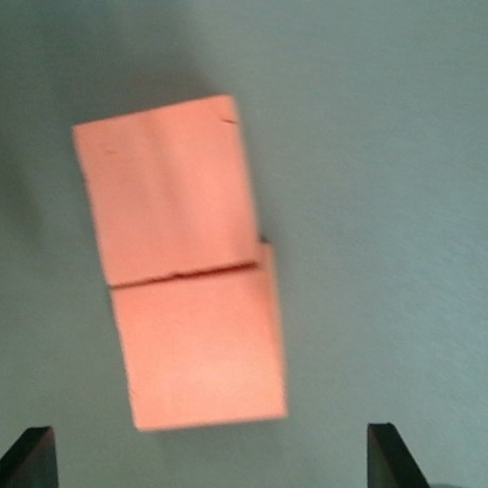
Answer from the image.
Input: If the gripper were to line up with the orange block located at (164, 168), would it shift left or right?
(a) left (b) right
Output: a
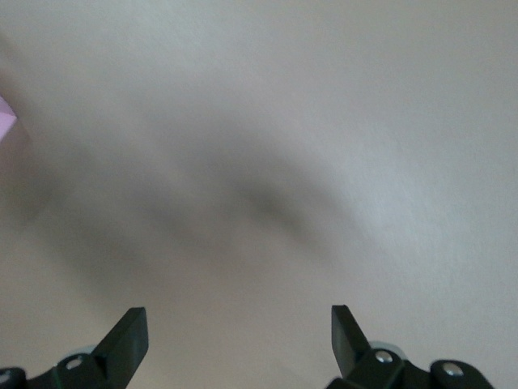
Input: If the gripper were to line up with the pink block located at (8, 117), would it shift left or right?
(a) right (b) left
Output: b
